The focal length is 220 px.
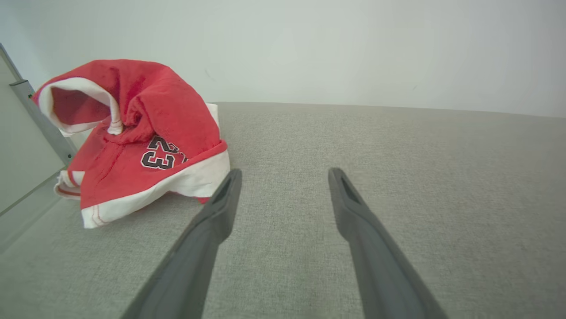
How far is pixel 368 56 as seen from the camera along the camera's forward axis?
567mm

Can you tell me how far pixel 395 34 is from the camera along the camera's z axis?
53.1 centimetres

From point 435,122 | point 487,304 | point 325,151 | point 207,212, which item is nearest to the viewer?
point 207,212

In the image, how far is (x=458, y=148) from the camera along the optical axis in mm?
297

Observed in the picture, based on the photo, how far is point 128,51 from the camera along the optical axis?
0.627 meters

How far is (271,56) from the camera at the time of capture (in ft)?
1.951

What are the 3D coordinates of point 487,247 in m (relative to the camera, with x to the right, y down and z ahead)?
(0.186, 0.070, 0.184)

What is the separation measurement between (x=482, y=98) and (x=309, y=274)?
0.746 meters

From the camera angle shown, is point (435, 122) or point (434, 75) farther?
point (434, 75)

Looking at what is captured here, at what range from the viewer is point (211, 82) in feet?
2.148

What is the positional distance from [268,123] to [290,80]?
1.059ft

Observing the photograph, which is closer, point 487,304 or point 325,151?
point 487,304

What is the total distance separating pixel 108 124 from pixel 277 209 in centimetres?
21.1

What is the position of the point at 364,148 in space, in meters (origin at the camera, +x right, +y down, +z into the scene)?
(0.114, -0.030, 0.296)

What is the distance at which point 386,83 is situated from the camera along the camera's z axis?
0.597 m

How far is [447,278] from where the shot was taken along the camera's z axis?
16.8 centimetres

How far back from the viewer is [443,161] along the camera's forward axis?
0.272 m

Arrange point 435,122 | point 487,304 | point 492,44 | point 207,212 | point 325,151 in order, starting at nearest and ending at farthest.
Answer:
point 207,212, point 487,304, point 325,151, point 435,122, point 492,44

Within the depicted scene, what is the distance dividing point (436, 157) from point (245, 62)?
0.542m

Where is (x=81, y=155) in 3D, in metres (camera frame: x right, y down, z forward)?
(-0.223, -0.017, 0.228)

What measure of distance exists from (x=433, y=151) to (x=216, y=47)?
595mm

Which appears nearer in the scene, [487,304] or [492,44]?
[487,304]

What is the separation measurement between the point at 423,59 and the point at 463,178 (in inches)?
18.14
